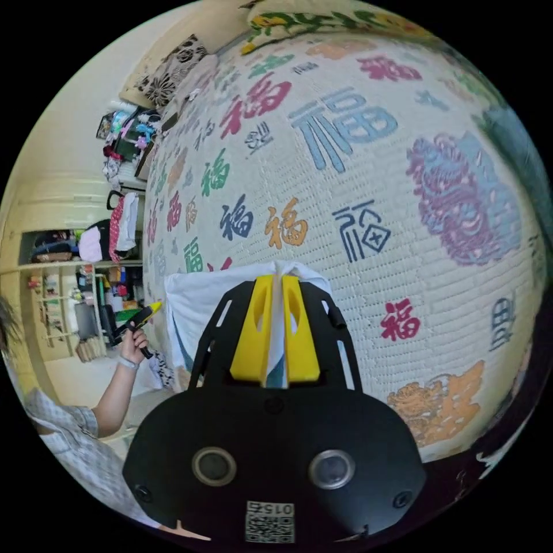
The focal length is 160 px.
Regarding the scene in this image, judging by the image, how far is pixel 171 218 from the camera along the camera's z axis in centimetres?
43.3

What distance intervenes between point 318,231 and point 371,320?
0.120 m

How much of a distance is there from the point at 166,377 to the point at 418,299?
867mm

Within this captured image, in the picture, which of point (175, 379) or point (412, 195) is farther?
point (175, 379)

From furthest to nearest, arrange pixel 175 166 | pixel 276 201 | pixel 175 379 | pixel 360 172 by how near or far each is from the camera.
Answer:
pixel 175 379 > pixel 175 166 > pixel 276 201 > pixel 360 172

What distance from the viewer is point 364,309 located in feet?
0.537

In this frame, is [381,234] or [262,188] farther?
[262,188]

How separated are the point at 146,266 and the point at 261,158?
0.759 meters

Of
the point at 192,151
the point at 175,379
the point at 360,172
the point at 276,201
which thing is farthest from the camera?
the point at 175,379

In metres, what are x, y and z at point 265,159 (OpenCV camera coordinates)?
(-0.020, -0.192, 0.216)

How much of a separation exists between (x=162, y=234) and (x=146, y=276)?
31.6cm

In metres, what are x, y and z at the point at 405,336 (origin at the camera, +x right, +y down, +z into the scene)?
(0.140, 0.062, 0.138)

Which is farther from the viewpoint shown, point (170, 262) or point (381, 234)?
point (170, 262)

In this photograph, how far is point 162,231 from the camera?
483 mm

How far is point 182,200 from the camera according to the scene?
1.248 ft

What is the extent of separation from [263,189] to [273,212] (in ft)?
0.151

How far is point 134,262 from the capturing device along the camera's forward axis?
63.82 inches

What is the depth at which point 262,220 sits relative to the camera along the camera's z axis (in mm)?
225

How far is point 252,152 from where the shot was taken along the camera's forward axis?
0.229 metres

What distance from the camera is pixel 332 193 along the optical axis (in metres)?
0.170

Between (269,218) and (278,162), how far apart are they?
0.091m

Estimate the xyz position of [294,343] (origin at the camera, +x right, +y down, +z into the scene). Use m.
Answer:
(0.008, 0.029, 0.071)

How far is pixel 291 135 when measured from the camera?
0.187 meters
